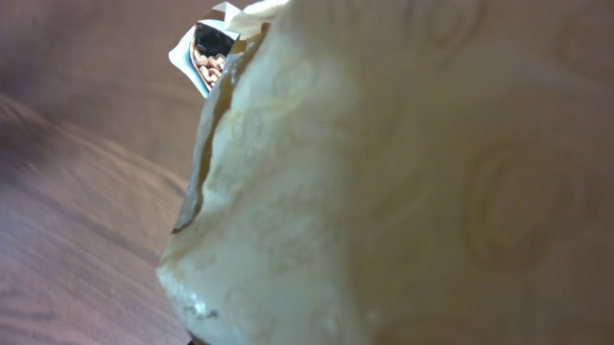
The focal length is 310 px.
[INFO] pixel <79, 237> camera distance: 29.1 cm
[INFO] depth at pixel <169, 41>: 30.3 cm
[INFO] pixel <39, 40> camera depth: 32.5 cm
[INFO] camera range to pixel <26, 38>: 32.8 cm
